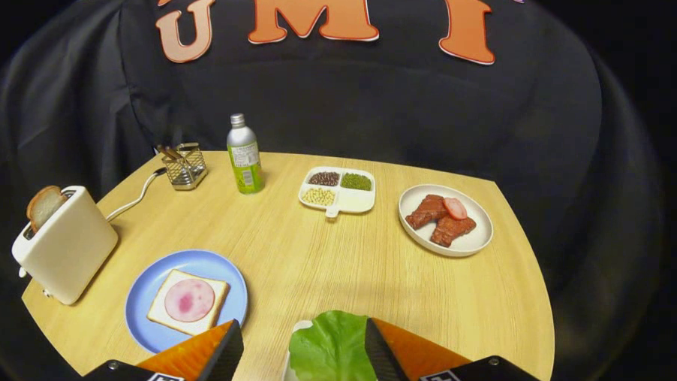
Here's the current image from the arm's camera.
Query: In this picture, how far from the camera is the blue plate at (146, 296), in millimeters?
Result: 262
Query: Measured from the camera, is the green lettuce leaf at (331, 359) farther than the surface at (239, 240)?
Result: no
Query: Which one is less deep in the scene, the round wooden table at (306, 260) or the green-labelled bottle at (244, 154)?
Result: round wooden table
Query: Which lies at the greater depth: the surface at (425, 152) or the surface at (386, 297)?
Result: surface at (425, 152)
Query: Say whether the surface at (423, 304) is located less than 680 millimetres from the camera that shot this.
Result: yes
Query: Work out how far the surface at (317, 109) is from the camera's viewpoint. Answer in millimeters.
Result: 692
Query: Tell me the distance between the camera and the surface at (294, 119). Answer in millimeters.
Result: 733
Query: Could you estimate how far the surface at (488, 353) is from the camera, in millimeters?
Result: 218
